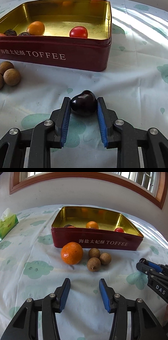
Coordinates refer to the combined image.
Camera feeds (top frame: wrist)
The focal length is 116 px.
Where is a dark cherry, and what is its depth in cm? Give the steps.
Position in the image: (83, 103)
Endpoints: (73, 111), (95, 97)
Apparent size = √((95 - 73)² + (111 - 97)²) = 26 px
Real size ≈ 2.6 cm
Distance from the camera = focal length × real size / apparent size = 116 × 2.6 / 26 = 11.6 cm
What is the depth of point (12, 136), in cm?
5.8
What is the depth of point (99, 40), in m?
0.123
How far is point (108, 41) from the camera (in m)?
0.127
